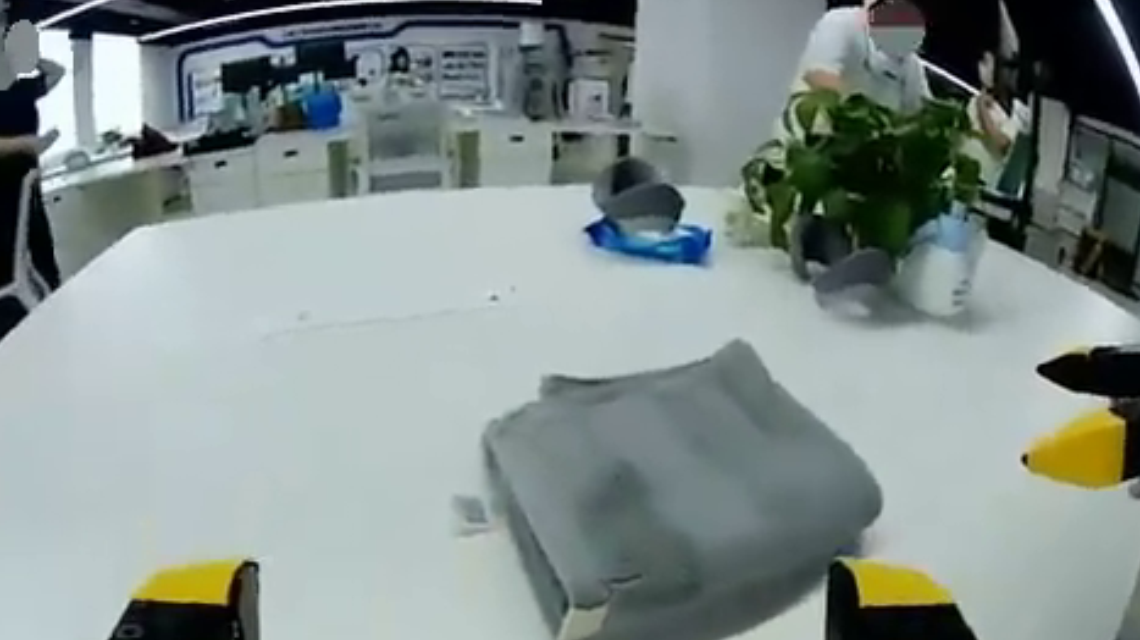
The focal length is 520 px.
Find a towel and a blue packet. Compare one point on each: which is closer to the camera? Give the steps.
Towel: pixel (660, 489), depth ≈ 24.5 cm
Blue packet: pixel (687, 245), depth ≈ 68.0 cm
Depths: 24.5 < 68.0
Answer: towel
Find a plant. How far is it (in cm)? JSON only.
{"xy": [870, 167], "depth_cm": 56.6}
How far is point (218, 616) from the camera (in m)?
0.071
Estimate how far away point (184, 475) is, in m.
0.265
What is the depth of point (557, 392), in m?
0.338
